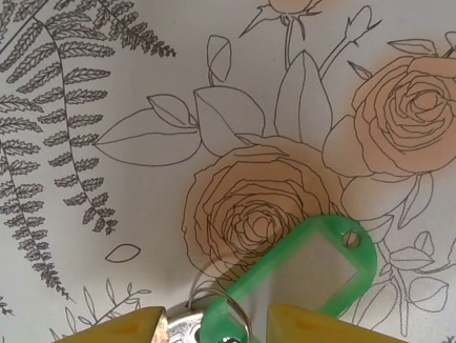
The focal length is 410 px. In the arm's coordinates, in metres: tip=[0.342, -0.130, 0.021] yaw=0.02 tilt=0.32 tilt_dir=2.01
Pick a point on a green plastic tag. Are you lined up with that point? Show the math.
Green plastic tag: pixel (299, 278)
Going straight down, the gripper lands at: (220, 311)
Offset right in the picture ~ 0.018 m
Offset up in the picture ~ 0.008 m
Picture right, in the arm's axes = (cos(yaw), sin(yaw)) = (cos(0.02), sin(0.02)) = (1.000, 0.020)
Picture up, in the arm's axes = (-sin(yaw), cos(yaw)) = (-0.020, 1.000)
Move = offset right * picture right + offset up * picture up = 0.018 * (1.000, 0.020) + 0.008 * (-0.020, 1.000) = (0.018, 0.008) m
Target = tip + move = (0.342, -0.130) + (0.018, 0.008) = (0.360, -0.122) m
Length of the move = sqrt(0.018**2 + 0.008**2) = 0.01970 m
Lined up (within 0.02 m)? 0.01970 < 0.02, so yes
